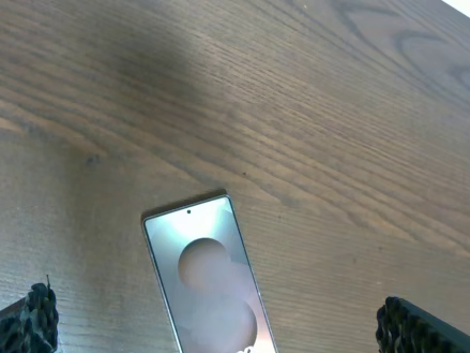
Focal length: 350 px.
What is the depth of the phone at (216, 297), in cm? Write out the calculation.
True size: about 7.7 cm
Edges: (167, 312), (256, 285)
Size in the image = sqrt((256 - 167)^2 + (312 - 285)^2) = 93 px
Distance from the camera = focal length * true size / size in the image = 350 * 7.7 / 93 = 29.0 cm
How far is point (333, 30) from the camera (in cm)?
39.6
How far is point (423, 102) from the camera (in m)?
0.439
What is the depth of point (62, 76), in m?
0.272
